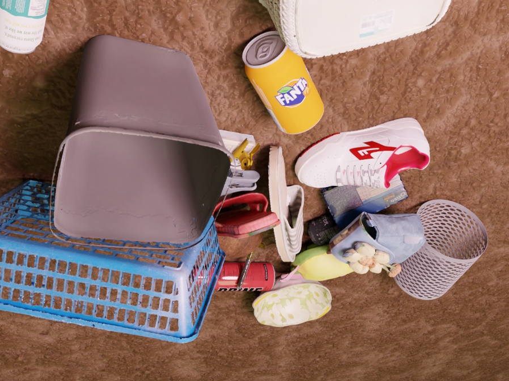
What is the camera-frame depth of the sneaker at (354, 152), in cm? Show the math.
Opposite edges: (295, 175), (428, 144)
Actual span across the line of sight ≈ 23.9 cm
Apparent span = sqrt((428 - 295)^2 + (175 - 144)^2) = 137 px
Focal length ≈ 520 px
Distance = focal length * actual span / apparent span = 520 * 23.9 / 137 = 90.7 cm
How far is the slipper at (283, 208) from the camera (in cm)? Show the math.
Opposite edges: (279, 146), (285, 262)
Actual span across the line of sight ≈ 21.4 cm
Apparent span = sqrt((285 - 279)^2 + (262 - 146)^2) = 116 px
Distance = focal length * actual span / apparent span = 520 * 21.4 / 116 = 95.9 cm
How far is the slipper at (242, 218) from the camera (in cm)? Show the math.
Opposite edges: (216, 231), (276, 213)
Actual span across the line of sight ≈ 10.5 cm
Apparent span = sqrt((276 - 216)^2 + (231 - 213)^2) = 63 px
Distance = focal length * actual span / apparent span = 520 * 10.5 / 63 = 86.7 cm
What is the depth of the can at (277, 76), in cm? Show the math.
Opposite edges: (256, 36), (310, 128)
Actual span across the line of sight ≈ 15.6 cm
Apparent span = sqrt((310 - 256)^2 + (128 - 36)^2) = 107 px
Distance = focal length * actual span / apparent span = 520 * 15.6 / 107 = 75.8 cm
